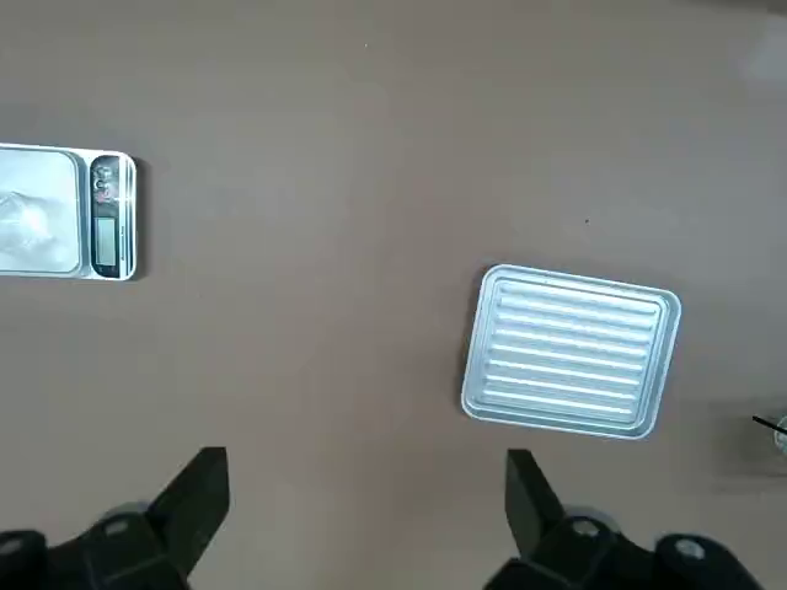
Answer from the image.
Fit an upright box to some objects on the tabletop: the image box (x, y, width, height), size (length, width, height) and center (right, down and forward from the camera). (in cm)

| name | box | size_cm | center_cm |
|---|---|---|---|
| clear plastic tray | [461, 266, 220, 173] | [25.7, 19.9, 1.5] | [22.5, 7.6, 60.1] |

